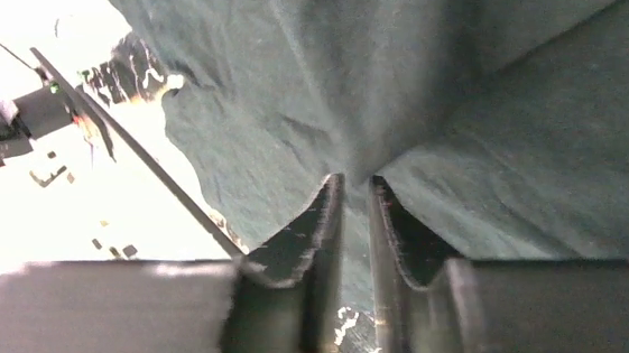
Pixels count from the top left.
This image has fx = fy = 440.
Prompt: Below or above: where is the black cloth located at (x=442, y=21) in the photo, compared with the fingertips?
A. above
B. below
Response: A. above

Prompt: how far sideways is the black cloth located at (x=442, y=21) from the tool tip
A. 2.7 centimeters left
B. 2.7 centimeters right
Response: B. 2.7 centimeters right

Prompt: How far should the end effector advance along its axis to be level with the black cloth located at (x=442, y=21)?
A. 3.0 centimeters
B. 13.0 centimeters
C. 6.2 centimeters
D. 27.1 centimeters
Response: A. 3.0 centimeters

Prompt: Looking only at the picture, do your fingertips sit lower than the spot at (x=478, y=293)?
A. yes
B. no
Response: B. no

